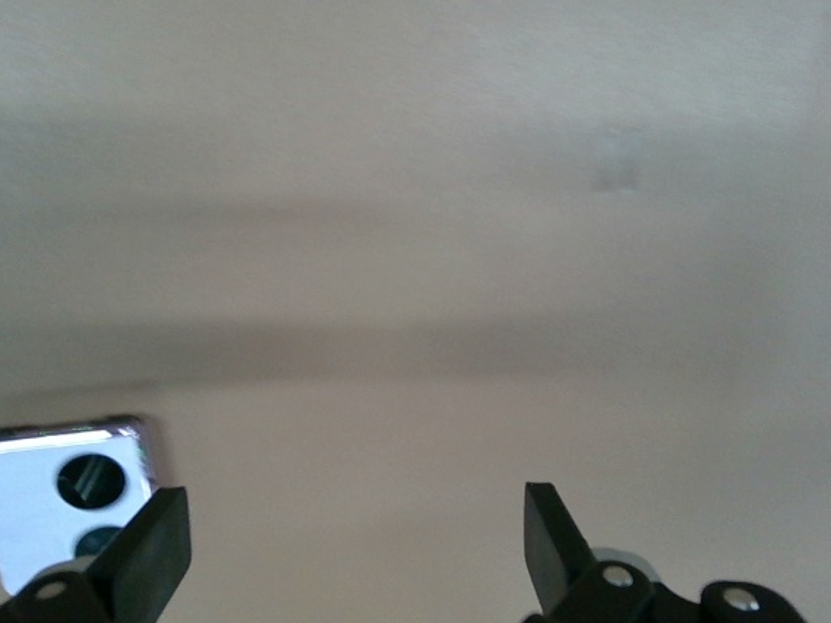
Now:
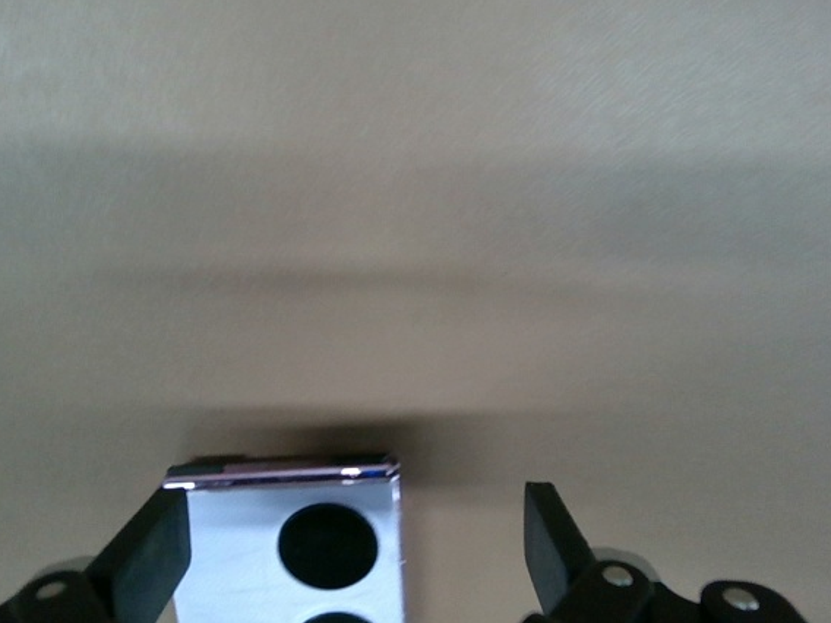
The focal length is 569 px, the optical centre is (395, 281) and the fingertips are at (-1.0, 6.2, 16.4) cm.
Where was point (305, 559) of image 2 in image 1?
[77, 491]
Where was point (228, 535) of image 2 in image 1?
[19, 479]
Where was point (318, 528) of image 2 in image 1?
[83, 470]
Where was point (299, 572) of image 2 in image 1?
[73, 500]
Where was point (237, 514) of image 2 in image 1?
[24, 464]
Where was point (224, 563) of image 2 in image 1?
[18, 498]
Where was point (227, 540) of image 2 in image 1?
[18, 481]
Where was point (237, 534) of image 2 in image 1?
[25, 477]
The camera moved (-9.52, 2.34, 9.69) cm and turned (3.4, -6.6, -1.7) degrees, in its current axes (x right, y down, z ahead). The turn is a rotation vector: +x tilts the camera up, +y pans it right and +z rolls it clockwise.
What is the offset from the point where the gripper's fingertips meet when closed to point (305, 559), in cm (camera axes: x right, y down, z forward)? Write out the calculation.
Same point in image 1: (77, 491)
Lens distortion: small
With the camera's turn undone = (77, 491) rotated by (-3.4, 6.6, 1.7) degrees = (146, 509)
Disparity in x = 146 - 305 = -159 px
Pixels from centre = 146 - 395 = -249 px
Depth = (focal length * move right - pixels from centre * move ahead) / disparity = (569 * (-9.52) - (-249) * 9.69) / (-159) = (-5416.88 - (-2412.81)) / (-159) = -3004.07 / (-159) = 18.9 cm
Right of the camera = (x - centre x) * depth / focal length = (305 - 395) * 18.9 / 569 = -3.0 cm
Down from the camera = (y - centre y) * depth / focal length = (559 - 281) * 18.9 / 569 = 9.2 cm
From the fingertips = (right, down, depth) - fingertips = (-3.0, 9.2, 18.9) - (-1.0, 6.2, 16.4) = (-2.0, 3.0, 2.5) cm
Between the fingers? no
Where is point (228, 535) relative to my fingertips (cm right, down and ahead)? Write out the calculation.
Same point in image 1: (19, 479)
Lens distortion: small
With the camera's turn undone = (19, 479) rotated by (-3.4, 6.6, 1.7) degrees = (94, 493)
Disparity in x = 94 - 228 = -134 px
Pixels from centre = 94 - 395 = -301 px
Depth = (focal length * move right - pixels from centre * move ahead) / disparity = (569 * (-9.52) - (-301) * 9.69) / (-134) = (-5416.88 - (-2916.69)) / (-134) = -2500.19 / (-134) = 18.7 cm
Right of the camera ~ -5.5 cm
Down from the camera ~ 8.5 cm
From the fingertips = (right, down, depth) - fingertips = (-5.5, 8.5, 18.7) - (-1.0, 6.2, 16.4) = (-4.5, 2.3, 2.3) cm
Between the fingers? no
